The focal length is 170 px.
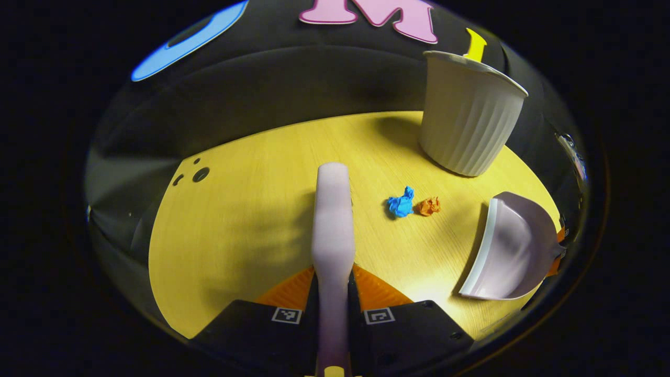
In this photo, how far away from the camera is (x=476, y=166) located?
234 millimetres

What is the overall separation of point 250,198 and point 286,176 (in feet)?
0.262

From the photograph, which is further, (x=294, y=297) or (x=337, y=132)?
(x=337, y=132)

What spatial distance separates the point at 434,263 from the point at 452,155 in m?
0.214

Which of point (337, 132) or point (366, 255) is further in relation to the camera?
point (337, 132)

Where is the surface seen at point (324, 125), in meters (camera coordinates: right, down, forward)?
(-0.025, -0.193, 0.394)

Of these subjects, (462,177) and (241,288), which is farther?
(462,177)

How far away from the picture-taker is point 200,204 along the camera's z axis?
26.7cm

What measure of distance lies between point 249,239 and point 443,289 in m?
0.286

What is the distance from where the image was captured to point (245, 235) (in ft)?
0.727

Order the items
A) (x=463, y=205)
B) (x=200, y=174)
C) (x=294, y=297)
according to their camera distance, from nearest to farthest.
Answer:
1. (x=294, y=297)
2. (x=463, y=205)
3. (x=200, y=174)

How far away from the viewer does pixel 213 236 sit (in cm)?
22.0

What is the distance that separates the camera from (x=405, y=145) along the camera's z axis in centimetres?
33.1

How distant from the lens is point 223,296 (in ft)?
0.512

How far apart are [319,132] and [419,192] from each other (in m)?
0.272

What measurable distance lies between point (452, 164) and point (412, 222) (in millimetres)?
161

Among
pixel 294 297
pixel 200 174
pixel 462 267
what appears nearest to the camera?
pixel 294 297

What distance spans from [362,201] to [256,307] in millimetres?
212

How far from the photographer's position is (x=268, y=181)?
0.292 meters

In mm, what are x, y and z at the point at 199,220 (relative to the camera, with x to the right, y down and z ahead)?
(-258, 60, 242)

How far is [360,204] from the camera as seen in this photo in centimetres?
24.5

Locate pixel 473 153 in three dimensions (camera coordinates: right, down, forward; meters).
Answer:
(0.250, -0.080, 0.213)

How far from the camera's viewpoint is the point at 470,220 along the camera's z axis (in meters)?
0.211
